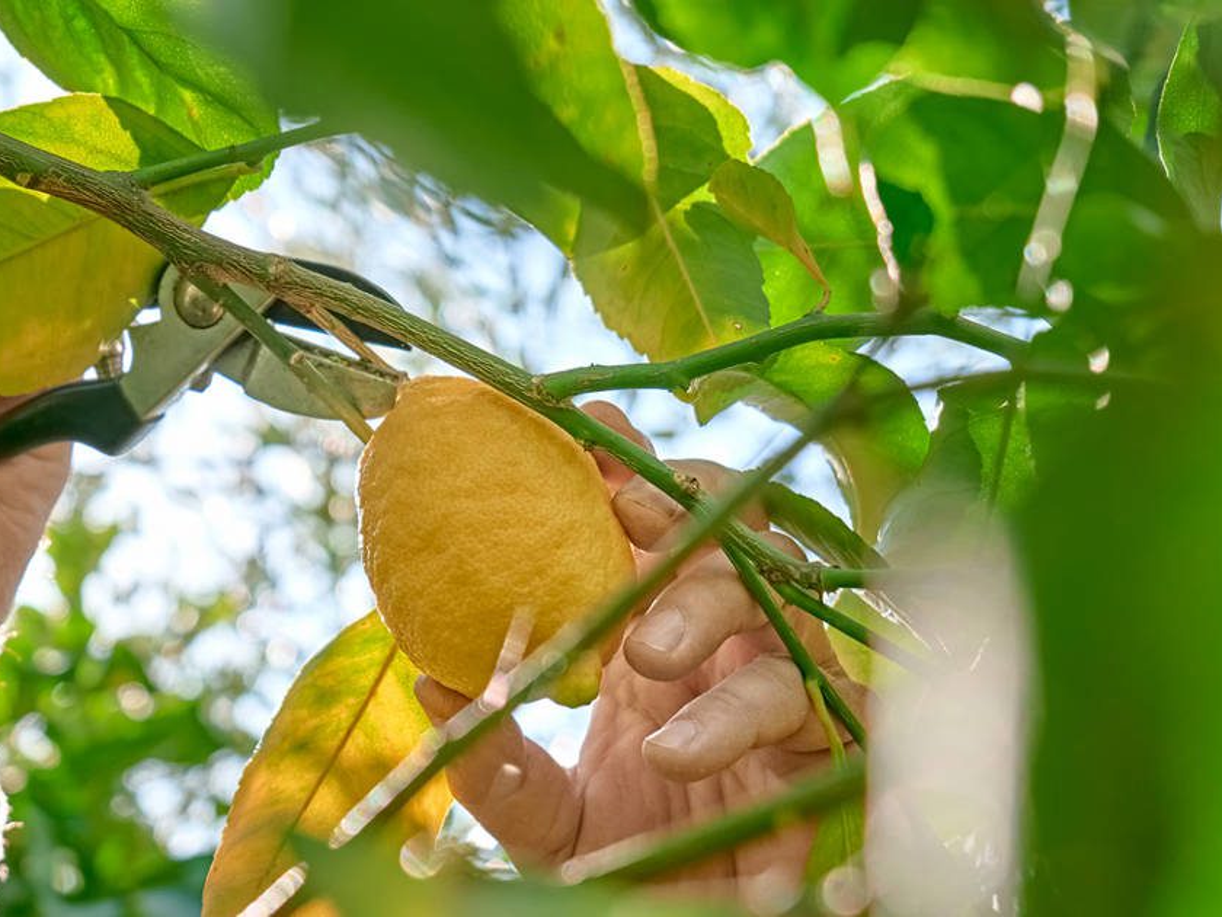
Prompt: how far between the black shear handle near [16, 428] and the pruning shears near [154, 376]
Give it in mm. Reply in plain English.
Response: The distance from the black shear handle near [16, 428] to the pruning shears near [154, 376] is 140 millimeters.

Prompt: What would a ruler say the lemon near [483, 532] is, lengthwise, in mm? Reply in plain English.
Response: Lengthwise, the lemon near [483, 532] comes in at around 79 millimeters.

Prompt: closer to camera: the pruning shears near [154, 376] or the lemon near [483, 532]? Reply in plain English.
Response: Of the pruning shears near [154, 376] and the lemon near [483, 532], nearest the camera position is the lemon.

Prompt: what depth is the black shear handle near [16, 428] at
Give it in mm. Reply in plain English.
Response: From the lens, the black shear handle near [16, 428] is about 835 millimeters away.

